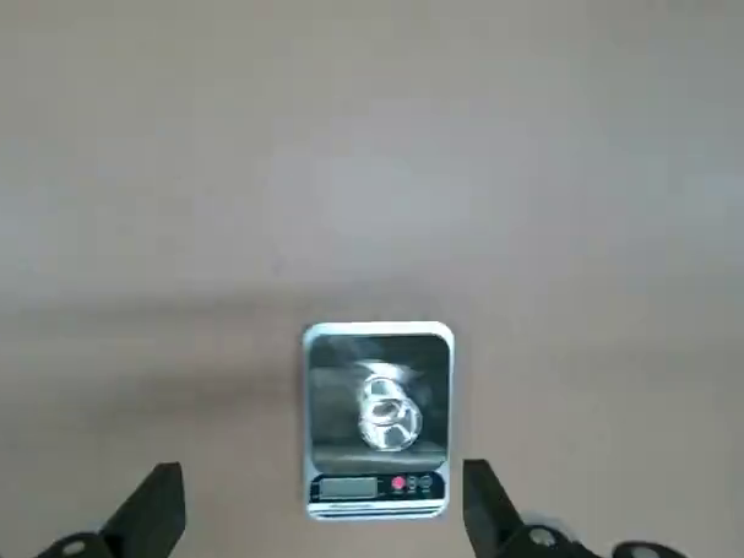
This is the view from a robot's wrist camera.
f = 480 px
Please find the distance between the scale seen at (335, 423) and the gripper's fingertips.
12.8in.
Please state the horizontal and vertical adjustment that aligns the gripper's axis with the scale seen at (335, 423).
Left 0.4in, down 4.2in.
